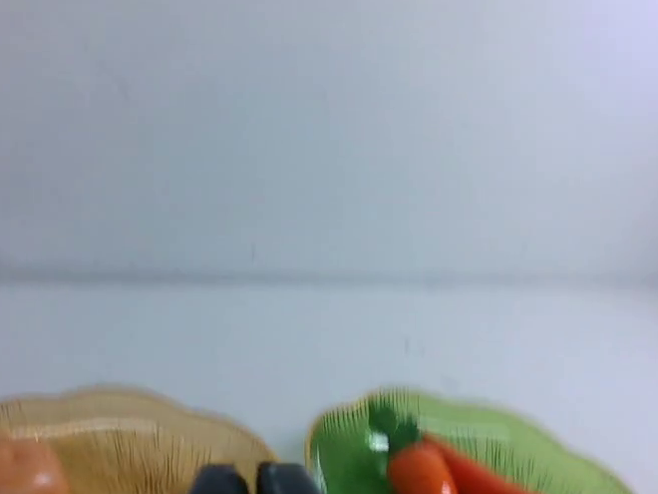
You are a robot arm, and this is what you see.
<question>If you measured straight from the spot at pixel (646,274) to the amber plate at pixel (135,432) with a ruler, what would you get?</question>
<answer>83.0 cm</answer>
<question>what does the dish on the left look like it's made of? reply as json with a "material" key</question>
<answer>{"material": "glazed ceramic or plastic"}</answer>
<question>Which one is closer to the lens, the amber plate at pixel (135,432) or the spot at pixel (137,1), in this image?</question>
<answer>the amber plate at pixel (135,432)</answer>
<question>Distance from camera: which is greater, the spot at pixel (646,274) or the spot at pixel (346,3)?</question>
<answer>the spot at pixel (646,274)</answer>
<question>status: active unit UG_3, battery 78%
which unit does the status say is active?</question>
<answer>unit UG_3</answer>
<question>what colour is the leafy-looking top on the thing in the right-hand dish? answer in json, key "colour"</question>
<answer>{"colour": "dark green"}</answer>
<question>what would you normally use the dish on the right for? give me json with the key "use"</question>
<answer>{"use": "holding or serving food"}</answer>
